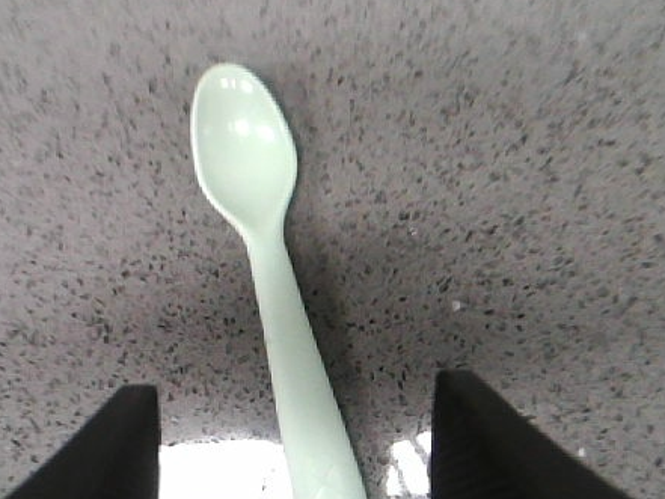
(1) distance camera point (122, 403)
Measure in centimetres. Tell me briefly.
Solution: I'd say 10.2cm.
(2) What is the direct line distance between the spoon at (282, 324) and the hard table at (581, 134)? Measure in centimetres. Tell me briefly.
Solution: Looks like 11.2cm.
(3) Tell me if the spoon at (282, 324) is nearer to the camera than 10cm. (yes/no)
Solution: no
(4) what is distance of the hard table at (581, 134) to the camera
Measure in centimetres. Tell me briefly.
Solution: 23.9cm from the camera.
